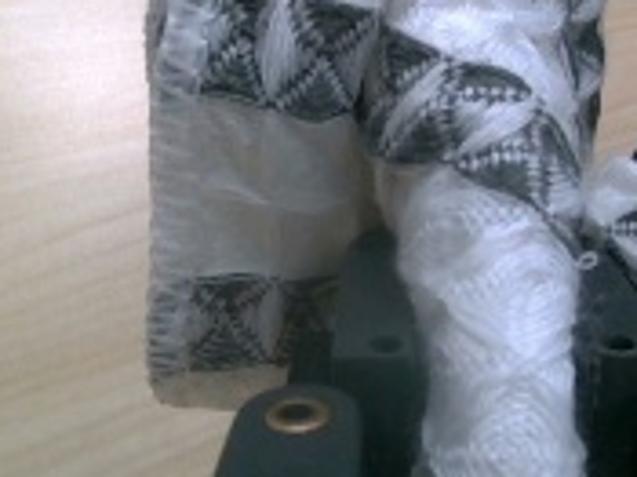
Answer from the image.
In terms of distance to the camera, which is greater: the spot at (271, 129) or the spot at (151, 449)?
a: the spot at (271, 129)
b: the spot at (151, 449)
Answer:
b
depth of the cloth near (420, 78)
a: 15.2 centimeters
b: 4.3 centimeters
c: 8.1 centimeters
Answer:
c
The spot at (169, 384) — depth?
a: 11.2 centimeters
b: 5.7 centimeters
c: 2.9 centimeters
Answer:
a
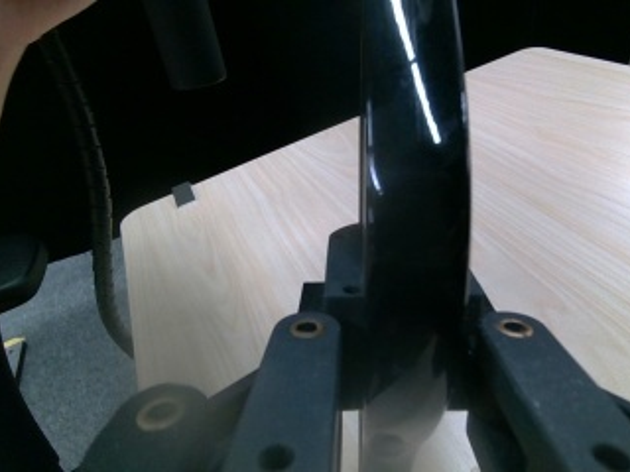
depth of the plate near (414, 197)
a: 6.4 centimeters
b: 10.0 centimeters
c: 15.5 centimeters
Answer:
a
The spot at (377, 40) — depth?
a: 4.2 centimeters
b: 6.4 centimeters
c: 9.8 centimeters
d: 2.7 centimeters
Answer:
b
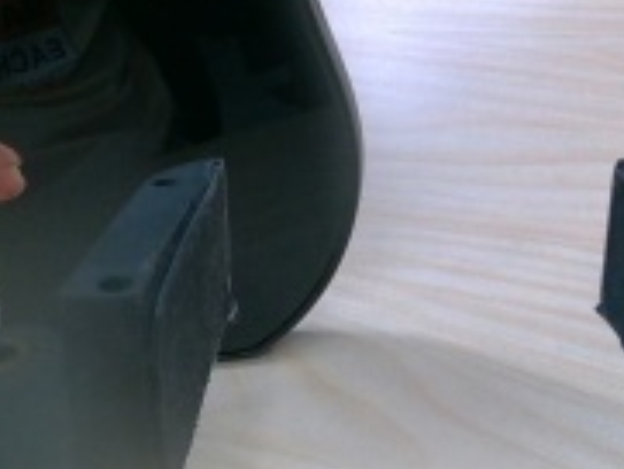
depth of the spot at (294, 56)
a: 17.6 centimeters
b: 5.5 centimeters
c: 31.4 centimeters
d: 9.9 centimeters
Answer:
a
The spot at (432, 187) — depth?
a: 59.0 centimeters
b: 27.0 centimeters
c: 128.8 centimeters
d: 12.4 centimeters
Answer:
b
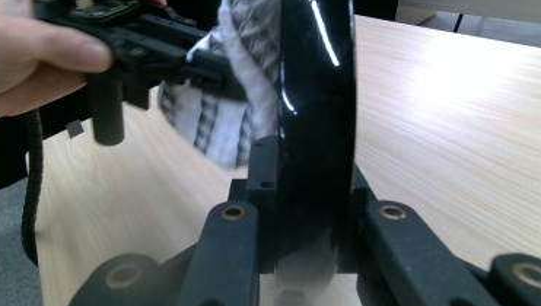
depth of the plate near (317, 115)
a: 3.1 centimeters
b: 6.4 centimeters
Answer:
b
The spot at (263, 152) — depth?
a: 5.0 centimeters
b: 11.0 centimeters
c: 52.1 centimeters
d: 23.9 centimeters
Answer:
b
